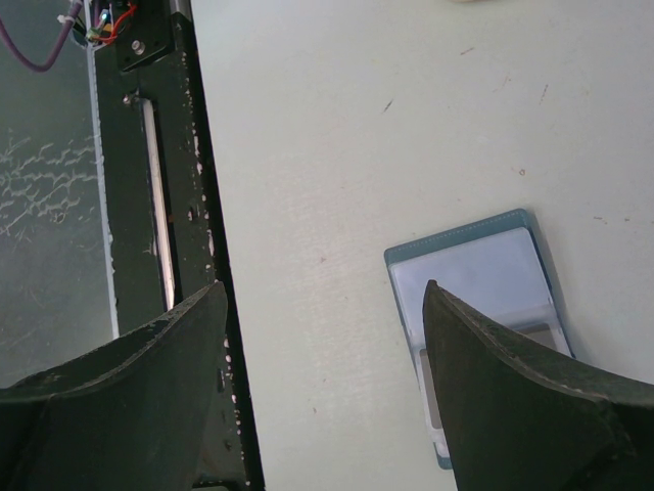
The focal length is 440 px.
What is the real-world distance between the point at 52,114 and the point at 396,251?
1.442 feet

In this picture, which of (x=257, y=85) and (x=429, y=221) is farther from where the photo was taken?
(x=257, y=85)

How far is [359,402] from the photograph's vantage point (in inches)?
13.07

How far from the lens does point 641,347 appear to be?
269mm

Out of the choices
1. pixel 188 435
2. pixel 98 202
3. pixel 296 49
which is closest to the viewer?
pixel 188 435

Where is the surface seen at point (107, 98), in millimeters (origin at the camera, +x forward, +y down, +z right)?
(472, -158, -236)

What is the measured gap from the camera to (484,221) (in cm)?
31.0

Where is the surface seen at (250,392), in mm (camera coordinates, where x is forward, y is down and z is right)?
(368, 123, -64)

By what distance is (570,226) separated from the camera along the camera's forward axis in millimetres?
293

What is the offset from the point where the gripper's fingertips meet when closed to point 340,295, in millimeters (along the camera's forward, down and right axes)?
(199, 22, 12)

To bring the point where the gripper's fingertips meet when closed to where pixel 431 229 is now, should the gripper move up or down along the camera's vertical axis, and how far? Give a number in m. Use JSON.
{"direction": "up", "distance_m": 0.029}

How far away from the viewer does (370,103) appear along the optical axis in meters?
0.360

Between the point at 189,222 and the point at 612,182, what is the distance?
341 millimetres

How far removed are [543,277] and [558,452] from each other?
0.800ft

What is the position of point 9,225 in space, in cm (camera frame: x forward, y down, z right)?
(51.1, -2.3, -37.1)

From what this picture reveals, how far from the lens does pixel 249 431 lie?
0.367 m

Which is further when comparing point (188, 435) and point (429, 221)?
point (429, 221)

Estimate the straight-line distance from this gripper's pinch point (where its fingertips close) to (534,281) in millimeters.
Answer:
191

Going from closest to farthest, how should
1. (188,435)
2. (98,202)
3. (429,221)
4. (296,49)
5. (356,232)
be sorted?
(188,435), (429,221), (356,232), (296,49), (98,202)

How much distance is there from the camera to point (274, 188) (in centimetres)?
38.4

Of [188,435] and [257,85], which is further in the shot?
[257,85]

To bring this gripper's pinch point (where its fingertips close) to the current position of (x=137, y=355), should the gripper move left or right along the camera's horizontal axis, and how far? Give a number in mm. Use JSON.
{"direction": "left", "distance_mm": 36}

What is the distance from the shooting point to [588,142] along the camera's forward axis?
295mm

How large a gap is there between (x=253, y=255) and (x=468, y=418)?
0.299m

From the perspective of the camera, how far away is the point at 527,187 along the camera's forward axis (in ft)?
1.004

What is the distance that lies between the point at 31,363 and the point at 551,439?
1.778ft

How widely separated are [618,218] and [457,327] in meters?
0.237
